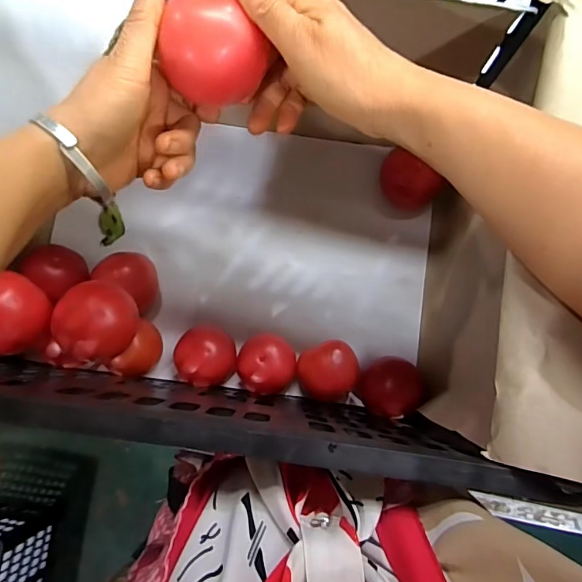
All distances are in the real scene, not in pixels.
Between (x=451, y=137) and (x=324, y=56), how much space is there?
7.9 centimetres

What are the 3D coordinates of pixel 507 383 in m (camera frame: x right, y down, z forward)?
(0.120, 0.052, 0.256)

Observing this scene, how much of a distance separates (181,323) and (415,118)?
345 mm

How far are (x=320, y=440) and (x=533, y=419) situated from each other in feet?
0.369

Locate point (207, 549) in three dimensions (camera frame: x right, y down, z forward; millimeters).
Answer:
(-46, 144, 254)

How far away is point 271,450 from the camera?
0.807ft

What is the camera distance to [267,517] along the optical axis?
0.268 m

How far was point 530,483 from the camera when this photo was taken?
0.785 feet

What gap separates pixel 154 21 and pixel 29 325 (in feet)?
0.941

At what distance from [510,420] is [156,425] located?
19.0cm

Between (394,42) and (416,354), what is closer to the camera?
(394,42)

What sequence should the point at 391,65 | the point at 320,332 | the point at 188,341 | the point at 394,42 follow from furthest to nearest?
the point at 320,332 → the point at 188,341 → the point at 394,42 → the point at 391,65

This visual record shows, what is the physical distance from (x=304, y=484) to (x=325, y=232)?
32.6 cm

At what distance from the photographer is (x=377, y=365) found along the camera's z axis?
47.9 centimetres

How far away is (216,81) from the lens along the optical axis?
28.2 centimetres

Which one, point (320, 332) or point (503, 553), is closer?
point (503, 553)

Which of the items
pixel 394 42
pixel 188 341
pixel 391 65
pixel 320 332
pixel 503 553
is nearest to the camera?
pixel 503 553

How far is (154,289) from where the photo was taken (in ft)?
1.675

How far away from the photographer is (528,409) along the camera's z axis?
0.807 feet

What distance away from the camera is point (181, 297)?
0.527m

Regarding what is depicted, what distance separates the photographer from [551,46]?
0.965 ft

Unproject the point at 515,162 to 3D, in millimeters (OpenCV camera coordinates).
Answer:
(111, -64, 234)

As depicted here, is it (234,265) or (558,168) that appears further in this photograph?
(234,265)
